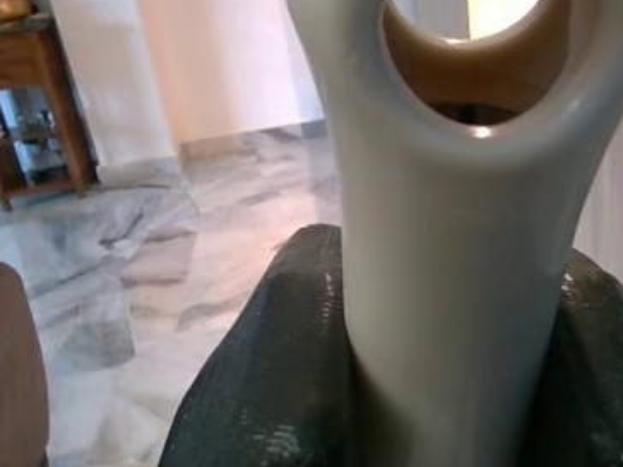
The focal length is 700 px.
(1) Which of the two, point [254, 308] or point [504, 283], is further from the camera? Reply in plain English.
Solution: I'd go with point [254, 308].
(2) Find the distance between point [254, 308] and point [214, 366]. Reply in plain English.
Solution: It's about 0.8 centimeters.
(3) How far back from the lens is point [351, 375]? Reply in plain English.
Solution: 7.0 centimeters from the camera.
(4) What's the camera's distance to point [473, 348]? Reply in plain English.
Solution: About 6.0 centimeters from the camera.
(5) Distance, point [343, 349] to point [473, 348]? Reply in plain English.
Solution: My estimate is 1.4 centimeters.
